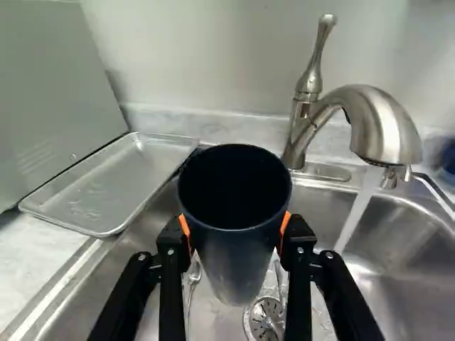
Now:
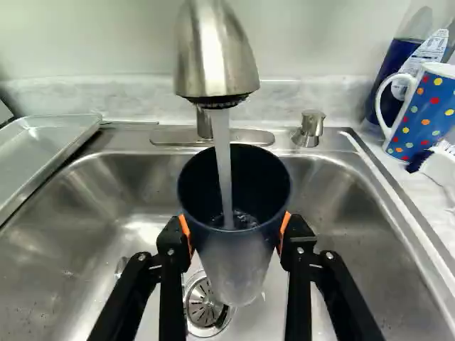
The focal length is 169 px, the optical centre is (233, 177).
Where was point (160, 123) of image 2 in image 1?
hidden
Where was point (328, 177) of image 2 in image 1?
[406, 222]
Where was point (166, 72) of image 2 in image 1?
[256, 110]
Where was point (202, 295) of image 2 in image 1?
[262, 314]
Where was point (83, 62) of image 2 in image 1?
[192, 97]
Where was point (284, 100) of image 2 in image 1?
hidden
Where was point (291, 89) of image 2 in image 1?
hidden
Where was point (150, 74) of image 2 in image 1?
[242, 110]
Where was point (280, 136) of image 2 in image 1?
[355, 175]
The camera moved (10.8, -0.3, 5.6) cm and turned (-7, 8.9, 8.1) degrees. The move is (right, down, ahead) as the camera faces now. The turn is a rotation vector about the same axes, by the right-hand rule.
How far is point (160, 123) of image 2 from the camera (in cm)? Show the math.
In image 1: hidden, so can't triangulate
Depth by eye ≈ 39.4 cm
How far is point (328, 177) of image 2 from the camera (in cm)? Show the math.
In image 1: (406, 222)
Lens distortion: too large to triangulate
Depth by eye ≈ 29.8 cm
